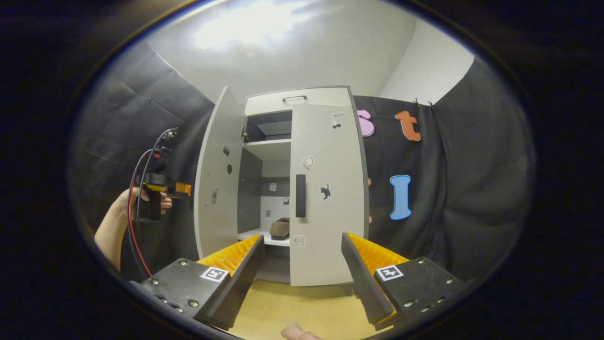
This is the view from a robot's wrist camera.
lens-to-pixel (x=221, y=227) distance ... 431 mm
lens-to-pixel (x=297, y=195) distance ... 447 mm
lens-to-pixel (x=314, y=247) distance ... 433 mm
lens-to-pixel (x=314, y=63) distance ... 1547 mm
lens-to-pixel (x=328, y=225) distance ... 463 mm
lens-to-pixel (x=343, y=265) distance ... 429 mm
pixel (x=206, y=147) camera range ... 377 mm
straight-line distance pixel (x=221, y=227) to pixel (x=343, y=265) ... 451 mm
